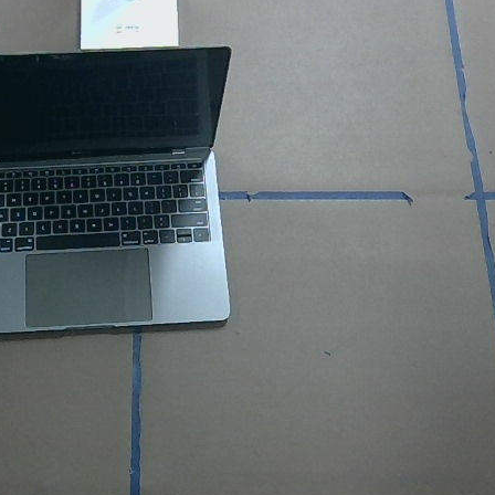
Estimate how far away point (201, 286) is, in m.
0.847
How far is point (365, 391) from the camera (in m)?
0.820
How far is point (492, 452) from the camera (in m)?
0.796
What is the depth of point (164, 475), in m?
0.787
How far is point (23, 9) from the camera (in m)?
0.989
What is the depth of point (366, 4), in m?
0.994
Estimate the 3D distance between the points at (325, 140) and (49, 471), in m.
0.500
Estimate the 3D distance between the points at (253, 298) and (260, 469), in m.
0.185
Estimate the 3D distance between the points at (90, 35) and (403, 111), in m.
0.395
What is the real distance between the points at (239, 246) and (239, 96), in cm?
19.9
